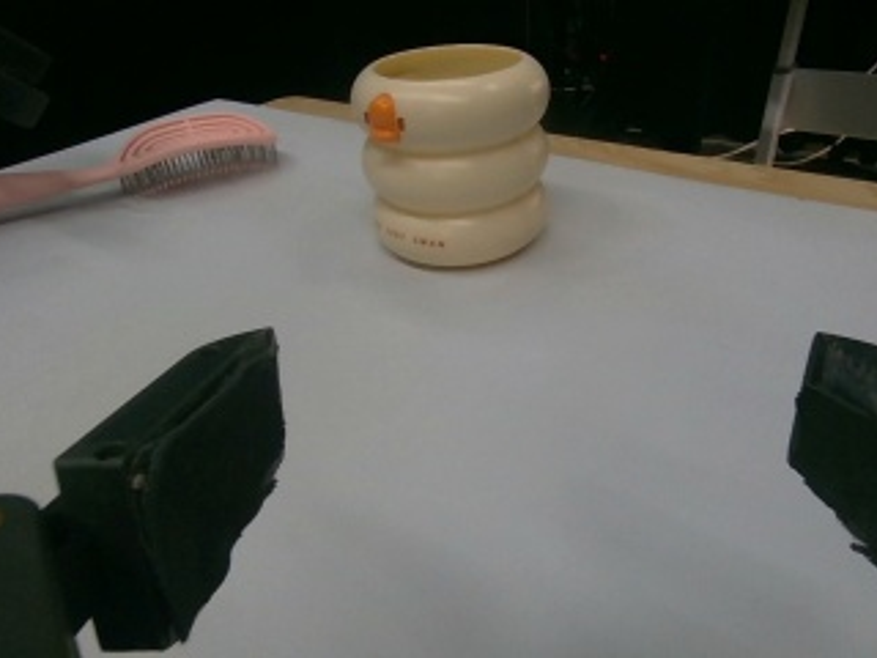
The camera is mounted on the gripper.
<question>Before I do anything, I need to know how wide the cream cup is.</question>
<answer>3.7 in.</answer>
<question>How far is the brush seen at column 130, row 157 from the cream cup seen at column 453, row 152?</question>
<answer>11.4 in.</answer>
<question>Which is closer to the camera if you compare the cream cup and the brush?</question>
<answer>The cream cup.</answer>
